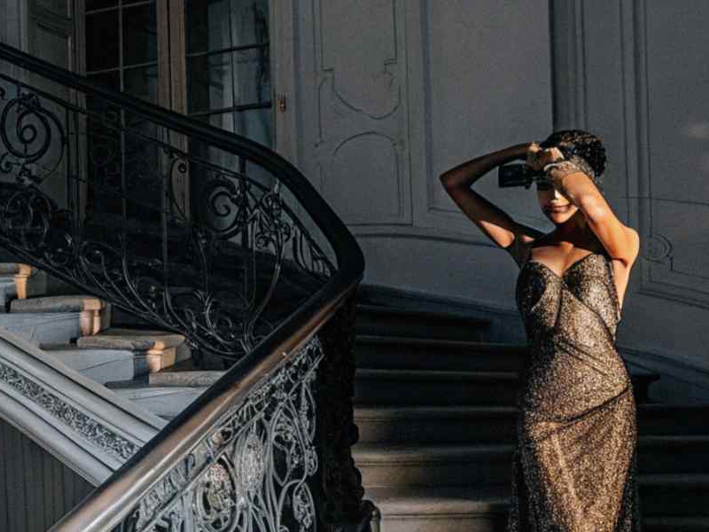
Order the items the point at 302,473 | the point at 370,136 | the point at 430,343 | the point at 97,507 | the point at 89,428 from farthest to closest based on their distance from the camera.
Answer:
the point at 370,136 → the point at 430,343 → the point at 89,428 → the point at 302,473 → the point at 97,507

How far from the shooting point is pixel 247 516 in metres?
2.37

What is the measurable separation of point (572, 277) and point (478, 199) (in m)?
0.42

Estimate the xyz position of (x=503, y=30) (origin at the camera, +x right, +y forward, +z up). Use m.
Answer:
(0.61, 5.36, 0.97)

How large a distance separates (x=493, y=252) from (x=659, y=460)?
1.39m

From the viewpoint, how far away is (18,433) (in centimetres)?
296

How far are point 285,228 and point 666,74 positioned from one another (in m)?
1.60

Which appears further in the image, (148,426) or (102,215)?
(102,215)

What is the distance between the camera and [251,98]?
6.07 m

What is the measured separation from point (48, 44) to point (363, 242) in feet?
6.60

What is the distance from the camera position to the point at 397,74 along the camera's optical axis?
219 inches

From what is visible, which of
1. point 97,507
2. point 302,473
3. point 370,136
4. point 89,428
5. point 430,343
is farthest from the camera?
point 370,136

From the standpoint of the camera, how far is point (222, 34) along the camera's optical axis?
20.3 ft

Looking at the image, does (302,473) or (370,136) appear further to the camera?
(370,136)

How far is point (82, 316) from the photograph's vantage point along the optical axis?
11.4 feet

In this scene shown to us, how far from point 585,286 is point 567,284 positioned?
0.04m

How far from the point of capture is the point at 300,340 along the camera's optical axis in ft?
8.47

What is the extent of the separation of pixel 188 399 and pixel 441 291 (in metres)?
2.06

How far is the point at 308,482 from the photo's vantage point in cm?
278

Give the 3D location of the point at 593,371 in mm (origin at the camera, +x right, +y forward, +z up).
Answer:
(517, 2884, -230)

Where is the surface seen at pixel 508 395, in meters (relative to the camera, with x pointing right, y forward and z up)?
(0.53, 4.53, -0.45)

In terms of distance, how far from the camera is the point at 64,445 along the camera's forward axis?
3.23 meters

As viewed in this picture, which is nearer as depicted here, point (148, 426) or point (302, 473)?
point (302, 473)
